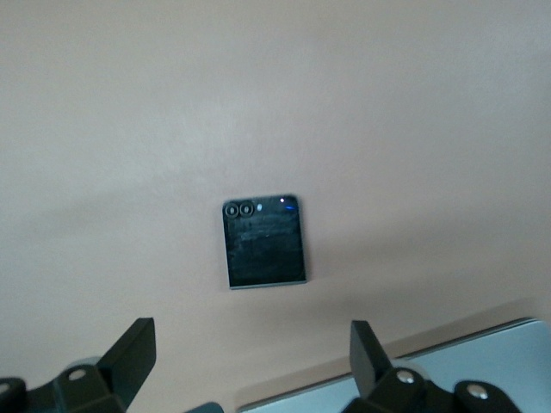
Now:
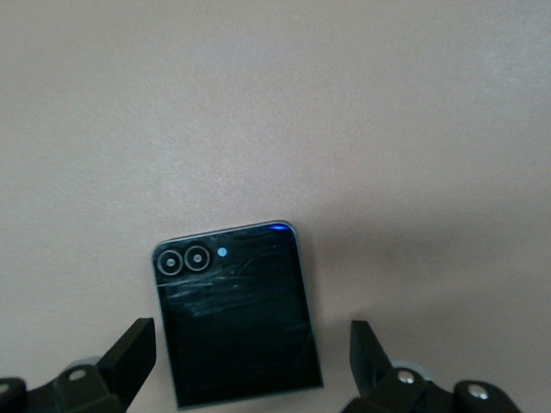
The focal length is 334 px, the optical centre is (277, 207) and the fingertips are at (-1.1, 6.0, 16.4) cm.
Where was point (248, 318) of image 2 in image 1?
[270, 242]
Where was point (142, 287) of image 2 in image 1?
[211, 224]
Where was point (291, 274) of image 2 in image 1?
[294, 221]
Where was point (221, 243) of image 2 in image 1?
[259, 202]
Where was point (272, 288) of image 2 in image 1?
[284, 228]
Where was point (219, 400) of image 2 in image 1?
[251, 285]
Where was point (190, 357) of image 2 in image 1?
[239, 260]
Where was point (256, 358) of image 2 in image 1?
[273, 263]
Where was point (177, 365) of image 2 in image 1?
[231, 264]
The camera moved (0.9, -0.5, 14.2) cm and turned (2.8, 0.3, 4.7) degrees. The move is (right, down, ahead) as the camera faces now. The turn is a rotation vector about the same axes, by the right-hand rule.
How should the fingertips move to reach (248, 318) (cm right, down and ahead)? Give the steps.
Match in image 1: (270, 242)
Lens distortion: small
With the camera's turn undone = (270, 242) rotated by (-2.8, -0.3, -4.7) degrees = (272, 259)
Shift in y = 259 - 318 = -59 px
Pixels from centre = 259 - 207 = 52 px
Depth = (focal length · move down - pixels from centre · move ahead) / shift = (334 · (-0.5) - 52 · 14.2) / (-59) = (-167 - 738.4) / (-59) = -905.4 / (-59) = 15.3 cm
Right of the camera = (x - centre x) · depth / focal length = (248 - 277) · 15.3 / 334 = -1.3 cm
Down from the camera = (y - centre y) · depth / focal length = (318 - 207) · 15.3 / 334 = 5.1 cm
From the fingertips = (right, down, depth) - fingertips = (-1.3, 5.1, 15.3) - (-1.1, 6.0, 16.4) = (-0.2, -0.9, -1.1) cm
If I closed now, would that point be between the fingertips? maybe
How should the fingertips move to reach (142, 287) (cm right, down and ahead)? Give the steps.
Match in image 1: (211, 224)
Lens distortion: small
With the camera's turn undone = (211, 224) rotated by (-2.8, -0.3, -4.7) degrees = (211, 246)
Shift in x = 211 - 142 = 69 px
Pixels from centre = 211 - 277 = -66 px
Depth = (focal length · move right - pixels from centre · move ahead) / shift = (334 · 0.9 - (-66) · 14.2) / 69 = (300.6 - (-937.2)) / 69 = 1237.8 / 69 = 17.9 cm
Right of the camera = (x - centre x) · depth / focal length = (142 - 277) · 17.9 / 334 = -7.2 cm
Down from the camera = (y - centre y) · depth / focal length = (287 - 207) · 17.9 / 334 = 4.3 cm
From the fingertips = (right, down, depth) - fingertips = (-7.2, 4.3, 17.9) - (-1.1, 6.0, 16.4) = (-6.1, -1.7, 1.5) cm
If I closed now, would that point be between the fingertips? no
